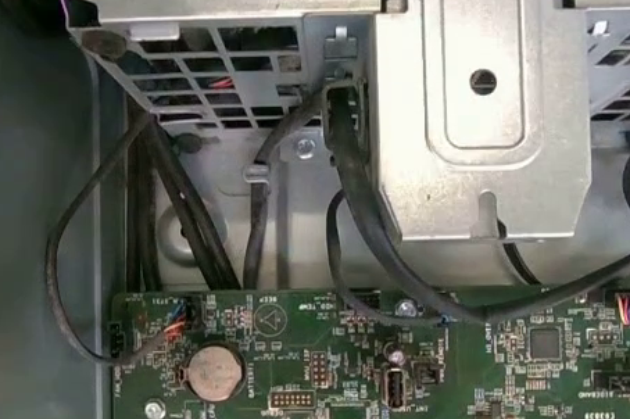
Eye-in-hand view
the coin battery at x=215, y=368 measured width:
0.02 meters
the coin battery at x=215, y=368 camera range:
0.20 meters
